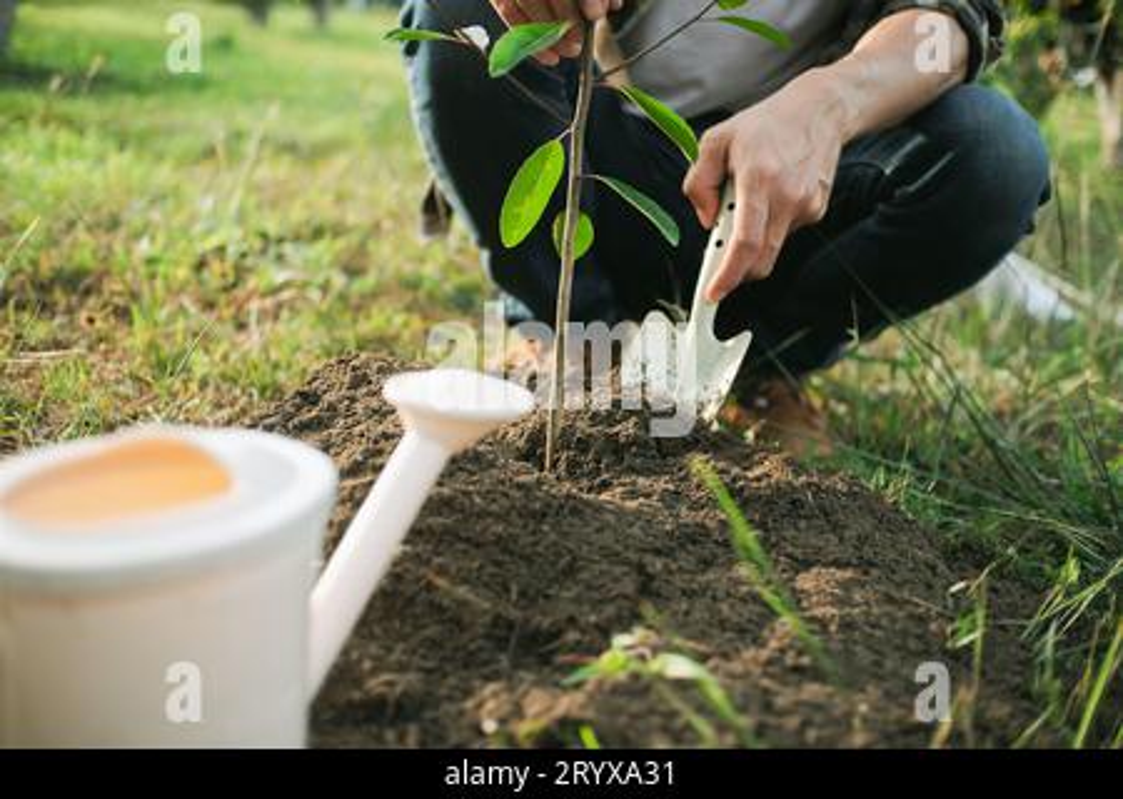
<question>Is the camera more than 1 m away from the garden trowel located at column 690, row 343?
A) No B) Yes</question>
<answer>B</answer>
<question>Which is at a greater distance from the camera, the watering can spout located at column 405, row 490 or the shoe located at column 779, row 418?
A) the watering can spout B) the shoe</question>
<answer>B</answer>
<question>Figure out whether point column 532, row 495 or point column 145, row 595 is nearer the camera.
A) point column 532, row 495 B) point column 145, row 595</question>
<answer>B</answer>
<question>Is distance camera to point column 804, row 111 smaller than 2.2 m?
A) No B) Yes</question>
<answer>B</answer>
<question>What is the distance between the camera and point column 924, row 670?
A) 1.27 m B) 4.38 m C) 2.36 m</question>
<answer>A</answer>
